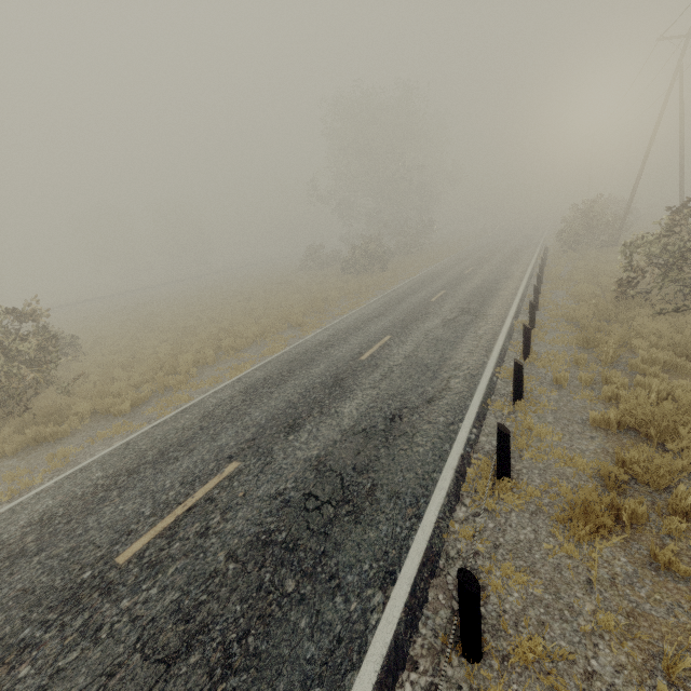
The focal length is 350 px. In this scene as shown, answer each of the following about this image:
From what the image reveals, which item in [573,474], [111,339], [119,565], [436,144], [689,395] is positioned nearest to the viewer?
[119,565]

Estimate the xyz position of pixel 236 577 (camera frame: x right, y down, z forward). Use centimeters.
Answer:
(-136, 290, 432)

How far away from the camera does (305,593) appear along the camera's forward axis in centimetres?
404

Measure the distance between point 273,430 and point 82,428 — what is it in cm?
615

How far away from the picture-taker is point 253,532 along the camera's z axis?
4.93 metres

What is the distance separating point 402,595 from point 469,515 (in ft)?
5.22

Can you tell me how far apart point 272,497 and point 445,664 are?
3.32 meters

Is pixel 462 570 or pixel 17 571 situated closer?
pixel 462 570

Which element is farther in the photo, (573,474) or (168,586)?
(573,474)

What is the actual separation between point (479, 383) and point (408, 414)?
2.19 m

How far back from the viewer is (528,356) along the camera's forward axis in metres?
9.46

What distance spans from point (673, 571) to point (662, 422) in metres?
2.77

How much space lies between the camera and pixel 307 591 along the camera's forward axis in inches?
160

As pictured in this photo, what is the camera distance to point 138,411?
10.1 meters

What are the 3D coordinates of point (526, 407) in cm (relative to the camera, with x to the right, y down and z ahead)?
(378, 130, 722)

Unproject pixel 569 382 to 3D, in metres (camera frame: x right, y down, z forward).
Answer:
(5.27, 0.88, 8.12)

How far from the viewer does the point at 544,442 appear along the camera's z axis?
6277mm

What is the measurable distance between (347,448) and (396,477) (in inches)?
47.2

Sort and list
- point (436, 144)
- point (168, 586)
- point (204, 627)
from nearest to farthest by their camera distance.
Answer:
point (204, 627)
point (168, 586)
point (436, 144)

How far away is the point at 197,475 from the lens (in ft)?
20.8

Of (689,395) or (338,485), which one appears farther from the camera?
(689,395)

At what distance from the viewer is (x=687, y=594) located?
367 cm
